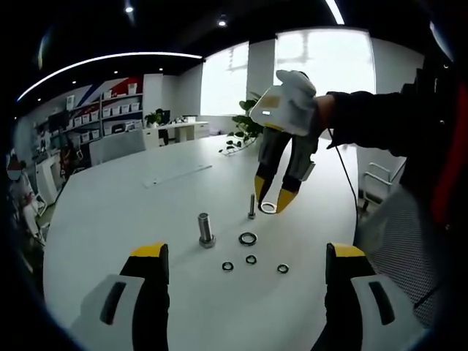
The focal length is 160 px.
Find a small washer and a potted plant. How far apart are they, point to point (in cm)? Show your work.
Small washer: at (247, 238), depth: about 28.7 cm
Potted plant: at (243, 123), depth: about 85.2 cm
Offset in the image plane: about 43.1 cm
Depth offset = 85.2 - 28.7 = 56.5 cm
Total distance = sqrt(offset in the image plane^2 + depth offset^2) = sqrt(43.1^2 + 56.5^2) = 71.1 cm
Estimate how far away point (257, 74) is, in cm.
244.2
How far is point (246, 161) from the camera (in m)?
0.715
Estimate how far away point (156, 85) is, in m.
3.824
